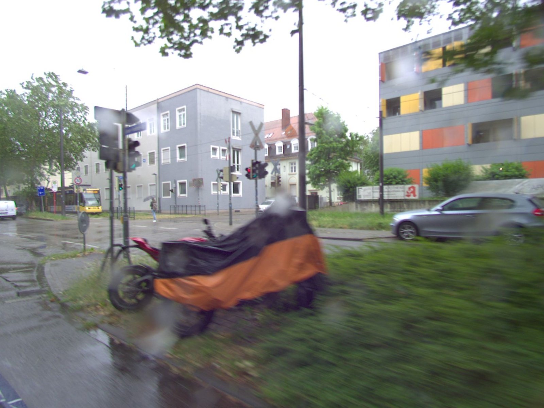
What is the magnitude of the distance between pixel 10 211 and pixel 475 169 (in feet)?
125

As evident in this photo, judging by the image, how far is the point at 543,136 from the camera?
2122 cm

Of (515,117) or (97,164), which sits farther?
(97,164)

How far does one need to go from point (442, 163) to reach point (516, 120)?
4.76 meters

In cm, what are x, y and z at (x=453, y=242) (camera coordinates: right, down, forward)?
(507, 104, 976)

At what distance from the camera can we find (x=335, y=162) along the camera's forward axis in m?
25.9

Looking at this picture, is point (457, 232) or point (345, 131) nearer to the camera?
point (457, 232)

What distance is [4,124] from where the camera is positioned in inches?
1351

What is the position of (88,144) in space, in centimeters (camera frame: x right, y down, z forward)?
(-2156, -679, 3880)

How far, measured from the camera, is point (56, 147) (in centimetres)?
3503

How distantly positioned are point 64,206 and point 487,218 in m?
33.8

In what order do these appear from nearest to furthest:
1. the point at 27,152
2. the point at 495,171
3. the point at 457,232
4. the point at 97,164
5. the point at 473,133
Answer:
the point at 457,232, the point at 495,171, the point at 473,133, the point at 27,152, the point at 97,164

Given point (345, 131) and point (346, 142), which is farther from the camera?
point (345, 131)

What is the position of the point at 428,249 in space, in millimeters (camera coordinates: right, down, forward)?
(4686, 1331, 10451)

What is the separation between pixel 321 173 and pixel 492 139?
1185 centimetres

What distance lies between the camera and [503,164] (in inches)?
760

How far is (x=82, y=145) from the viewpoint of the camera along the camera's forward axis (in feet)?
118

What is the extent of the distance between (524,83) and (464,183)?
17986 millimetres

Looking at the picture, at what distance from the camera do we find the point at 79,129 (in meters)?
35.8

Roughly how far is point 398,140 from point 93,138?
3192cm

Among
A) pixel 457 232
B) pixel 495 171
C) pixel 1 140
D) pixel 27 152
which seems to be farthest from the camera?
pixel 27 152

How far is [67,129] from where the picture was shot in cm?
3577

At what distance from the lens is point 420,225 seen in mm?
10706
